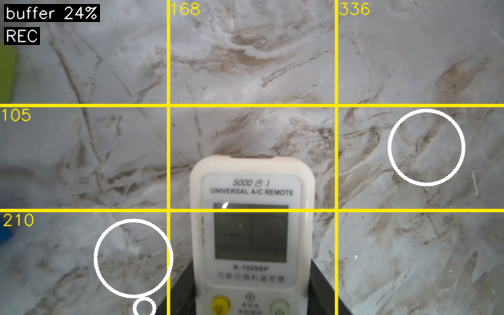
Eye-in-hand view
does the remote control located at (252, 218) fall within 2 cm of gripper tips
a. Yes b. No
b
